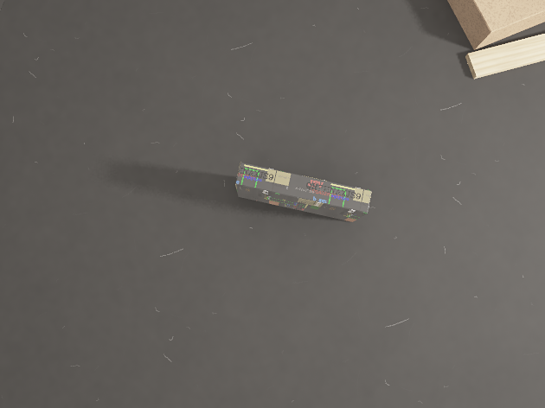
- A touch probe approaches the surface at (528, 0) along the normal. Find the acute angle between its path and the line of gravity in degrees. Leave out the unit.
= 0
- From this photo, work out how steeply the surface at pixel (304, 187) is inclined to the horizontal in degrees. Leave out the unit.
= 0
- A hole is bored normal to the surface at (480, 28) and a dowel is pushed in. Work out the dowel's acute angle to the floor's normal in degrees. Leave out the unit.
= 90
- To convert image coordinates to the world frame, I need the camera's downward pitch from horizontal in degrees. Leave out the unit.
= 81
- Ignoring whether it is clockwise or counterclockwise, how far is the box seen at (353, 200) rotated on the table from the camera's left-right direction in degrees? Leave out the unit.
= 12
